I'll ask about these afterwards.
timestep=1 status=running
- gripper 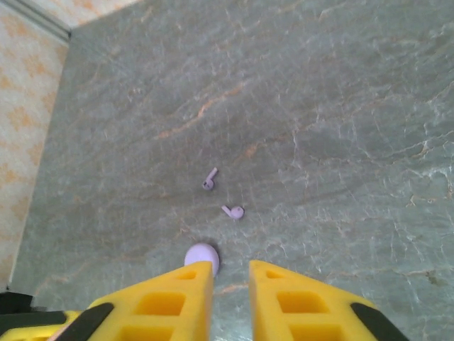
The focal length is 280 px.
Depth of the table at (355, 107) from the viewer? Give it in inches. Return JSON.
{"result_in": 12.7}

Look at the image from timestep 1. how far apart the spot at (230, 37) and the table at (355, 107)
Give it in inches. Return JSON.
{"result_in": 9.1}

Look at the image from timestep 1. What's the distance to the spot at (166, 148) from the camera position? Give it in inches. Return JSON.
{"result_in": 17.9}

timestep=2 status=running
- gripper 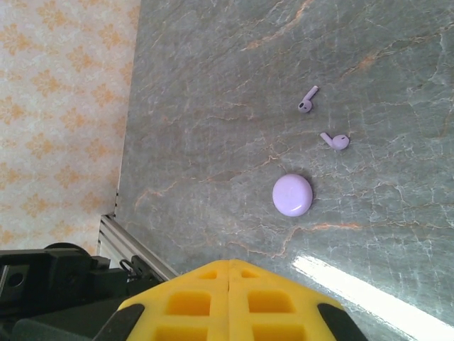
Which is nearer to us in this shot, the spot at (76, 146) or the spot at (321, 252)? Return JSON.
{"result": "spot at (321, 252)"}

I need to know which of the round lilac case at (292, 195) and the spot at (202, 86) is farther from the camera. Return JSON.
{"result": "spot at (202, 86)"}

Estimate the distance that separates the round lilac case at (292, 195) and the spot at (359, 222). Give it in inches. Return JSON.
{"result_in": 2.9}

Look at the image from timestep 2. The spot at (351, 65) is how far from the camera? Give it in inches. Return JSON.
{"result_in": 11.4}

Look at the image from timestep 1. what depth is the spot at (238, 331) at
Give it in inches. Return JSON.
{"result_in": 13.1}

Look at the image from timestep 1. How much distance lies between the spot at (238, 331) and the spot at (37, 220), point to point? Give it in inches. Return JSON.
{"result_in": 20.0}

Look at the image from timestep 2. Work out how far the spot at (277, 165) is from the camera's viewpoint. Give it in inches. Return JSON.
{"result_in": 14.0}

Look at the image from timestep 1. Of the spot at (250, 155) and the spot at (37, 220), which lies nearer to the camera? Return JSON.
{"result": "spot at (250, 155)"}

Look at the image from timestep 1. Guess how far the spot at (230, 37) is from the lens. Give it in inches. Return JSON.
{"result_in": 17.3}

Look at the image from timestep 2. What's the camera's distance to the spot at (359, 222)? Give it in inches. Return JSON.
{"result_in": 11.0}

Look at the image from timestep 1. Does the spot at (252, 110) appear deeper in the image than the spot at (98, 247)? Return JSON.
{"result": false}

